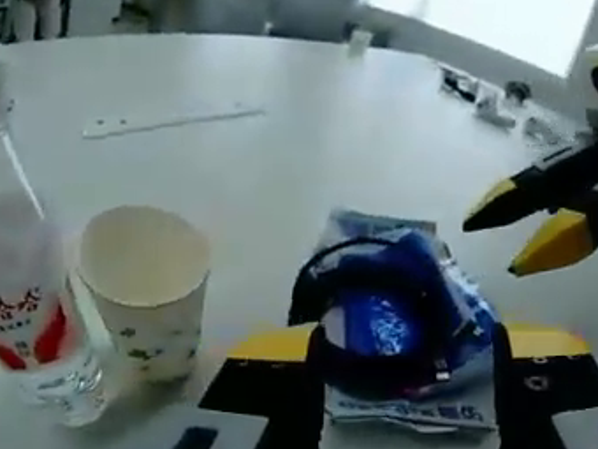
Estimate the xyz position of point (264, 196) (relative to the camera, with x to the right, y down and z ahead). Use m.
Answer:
(-0.035, -0.028, 0.379)

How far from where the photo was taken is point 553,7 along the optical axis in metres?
1.580

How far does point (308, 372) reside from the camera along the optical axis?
0.090 m

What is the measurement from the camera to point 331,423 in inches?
7.68

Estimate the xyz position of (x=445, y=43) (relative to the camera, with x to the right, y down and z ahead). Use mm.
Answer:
(955, -1221, 2157)

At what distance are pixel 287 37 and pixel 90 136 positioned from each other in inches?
81.77

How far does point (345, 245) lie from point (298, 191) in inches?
5.07

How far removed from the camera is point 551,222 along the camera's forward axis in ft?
0.551

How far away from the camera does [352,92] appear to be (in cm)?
78.7

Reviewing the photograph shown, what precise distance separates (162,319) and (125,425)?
80 mm

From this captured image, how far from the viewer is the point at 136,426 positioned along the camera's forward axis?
170 millimetres

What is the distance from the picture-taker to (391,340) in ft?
0.762

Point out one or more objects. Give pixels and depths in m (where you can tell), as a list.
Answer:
- paper cup (145,287)
- coiled black cable (364,286)
- white worktop (326,132): 0.552 m
- clear water bottle (6,247)

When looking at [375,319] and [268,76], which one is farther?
[268,76]

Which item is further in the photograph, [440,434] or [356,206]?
[356,206]

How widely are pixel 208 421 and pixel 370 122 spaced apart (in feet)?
2.057

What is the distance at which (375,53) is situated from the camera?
4.625 ft

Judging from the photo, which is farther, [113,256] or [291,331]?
[113,256]
